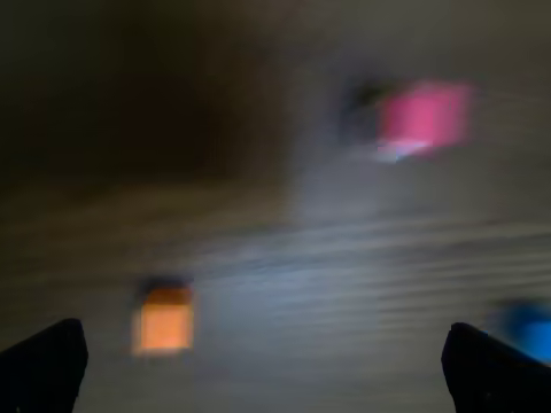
Question: What distance separates the point at (436,363) from the camera? (Unit: centimeters) Digits only.
Answer: 26.9

Question: Work out how far the orange cube near (165,321) is from the camera's viewpoint. (Unit: centimeters) Digits only.
Answer: 20.4

Question: In the actual world, the orange cube near (165,321) is how far from the pink cube near (425,115)? (Unit: centimeters) Digits only.
Answer: 17.1

Question: If you measured straight from the point at (436,363) to the point at (157,368) with a ruler, what would you get? (Unit: centimeters) Digits only.
Answer: 19.4

Question: Now determine: the pink cube near (425,115) or the point at (157,368), which is farther from the camera?
Answer: point at (157,368)

Question: Give the depth of the point at (121,312) relative to the camera. (Unit: centimeters) Digits only.
Answer: 22.6

